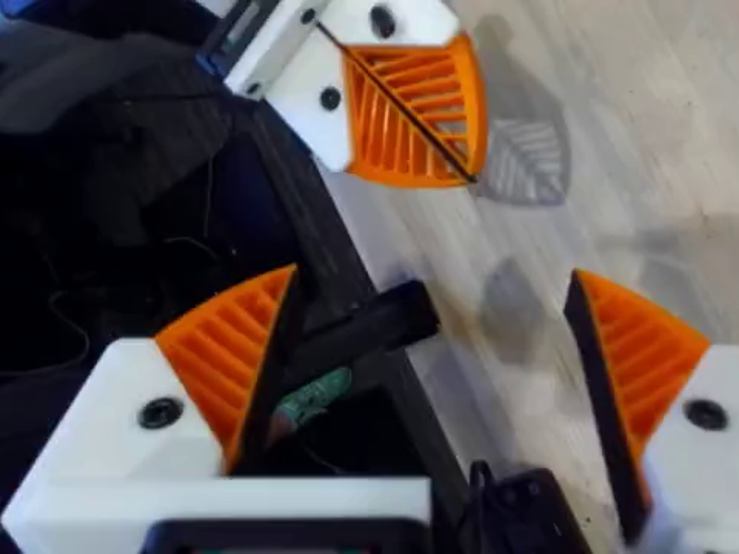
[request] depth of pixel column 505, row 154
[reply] Around 15.6 inches.
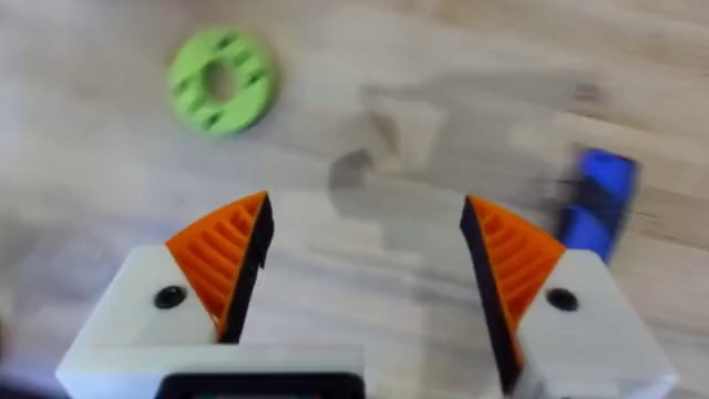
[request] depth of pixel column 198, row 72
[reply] Around 14.4 inches.
